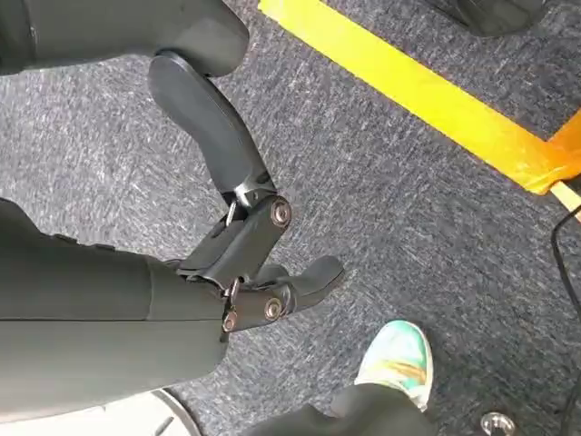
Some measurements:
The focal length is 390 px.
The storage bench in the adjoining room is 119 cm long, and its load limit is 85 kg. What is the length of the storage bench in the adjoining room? 119 cm
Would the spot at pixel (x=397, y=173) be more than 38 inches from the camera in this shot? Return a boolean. False
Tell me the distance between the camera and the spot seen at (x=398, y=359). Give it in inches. 23.9
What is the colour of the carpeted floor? Dark grey
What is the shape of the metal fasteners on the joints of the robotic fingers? Round
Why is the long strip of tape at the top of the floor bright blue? The long strip of tape is not blue; it is yellow.
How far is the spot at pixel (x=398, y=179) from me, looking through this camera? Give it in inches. 24.2
